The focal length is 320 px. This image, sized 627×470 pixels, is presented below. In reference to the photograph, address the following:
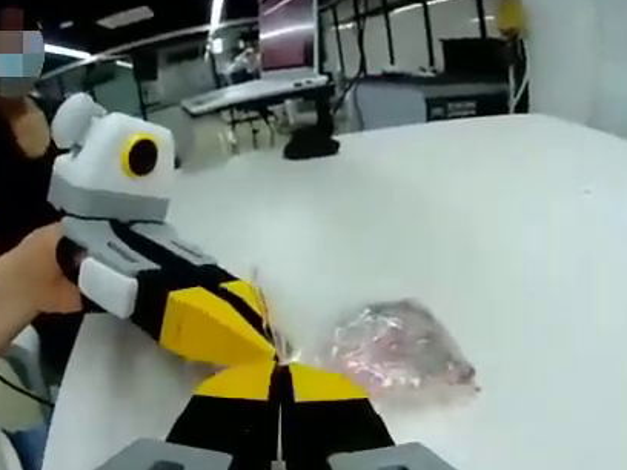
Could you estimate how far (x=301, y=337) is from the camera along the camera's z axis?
7.84 inches

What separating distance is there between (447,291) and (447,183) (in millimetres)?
218

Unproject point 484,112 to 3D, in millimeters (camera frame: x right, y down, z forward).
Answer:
(1320, -878, 2077)

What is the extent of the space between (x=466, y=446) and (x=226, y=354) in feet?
0.405

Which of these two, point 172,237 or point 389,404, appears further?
point 172,237

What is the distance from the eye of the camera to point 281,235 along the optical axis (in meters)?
0.317

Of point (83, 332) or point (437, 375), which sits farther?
point (83, 332)

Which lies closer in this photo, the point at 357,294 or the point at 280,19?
the point at 357,294

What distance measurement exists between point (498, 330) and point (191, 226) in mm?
322

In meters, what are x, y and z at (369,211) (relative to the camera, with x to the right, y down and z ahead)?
(0.061, -0.025, 0.346)

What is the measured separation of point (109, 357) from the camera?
187 mm

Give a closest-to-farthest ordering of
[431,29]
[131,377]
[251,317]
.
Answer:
[251,317] → [131,377] → [431,29]

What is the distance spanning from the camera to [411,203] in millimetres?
353

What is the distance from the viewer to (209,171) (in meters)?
0.540

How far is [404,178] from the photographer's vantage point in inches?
16.54

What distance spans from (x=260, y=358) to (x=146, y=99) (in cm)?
376.3

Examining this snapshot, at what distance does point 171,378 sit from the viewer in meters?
0.173

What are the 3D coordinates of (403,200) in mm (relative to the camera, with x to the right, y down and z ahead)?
(104, -38, 361)

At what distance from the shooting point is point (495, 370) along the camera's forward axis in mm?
155

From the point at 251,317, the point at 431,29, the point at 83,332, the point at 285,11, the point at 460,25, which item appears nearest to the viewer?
the point at 251,317

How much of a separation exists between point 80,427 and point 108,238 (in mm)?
121

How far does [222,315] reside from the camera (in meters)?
0.126

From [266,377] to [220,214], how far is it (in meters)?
0.300
